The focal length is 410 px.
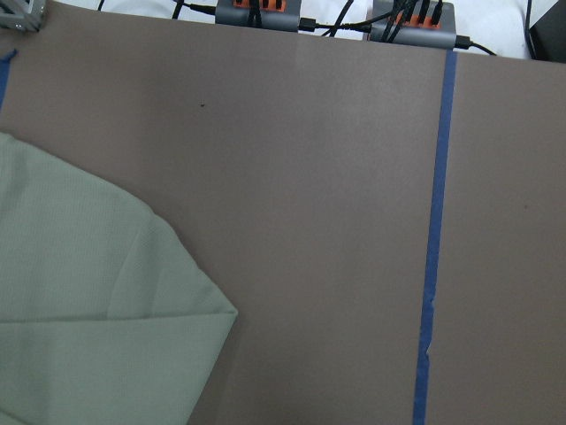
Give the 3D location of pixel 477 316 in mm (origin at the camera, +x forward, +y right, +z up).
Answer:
(340, 161, -88)

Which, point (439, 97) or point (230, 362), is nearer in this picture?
point (230, 362)

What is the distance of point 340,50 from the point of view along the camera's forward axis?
1.224 ft

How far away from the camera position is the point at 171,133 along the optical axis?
1.195ft

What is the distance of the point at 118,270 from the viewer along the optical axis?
1.141ft

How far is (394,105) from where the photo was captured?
366mm

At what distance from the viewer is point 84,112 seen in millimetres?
367

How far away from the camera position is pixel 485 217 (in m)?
0.351

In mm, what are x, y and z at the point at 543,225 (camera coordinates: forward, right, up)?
(350, 222, -12)

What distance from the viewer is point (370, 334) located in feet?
1.113

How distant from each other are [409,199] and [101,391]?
0.302 metres

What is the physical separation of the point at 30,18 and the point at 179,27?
0.416 ft

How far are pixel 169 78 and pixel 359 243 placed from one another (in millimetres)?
225

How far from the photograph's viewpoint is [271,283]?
0.346m

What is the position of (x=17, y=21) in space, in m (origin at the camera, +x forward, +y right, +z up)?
(0.356, -0.234, 0.166)

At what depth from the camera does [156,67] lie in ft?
1.221

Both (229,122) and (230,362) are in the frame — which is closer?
(230,362)

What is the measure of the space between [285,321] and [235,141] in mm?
162

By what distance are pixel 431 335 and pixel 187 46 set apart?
331 millimetres

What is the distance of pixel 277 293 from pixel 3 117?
292 mm
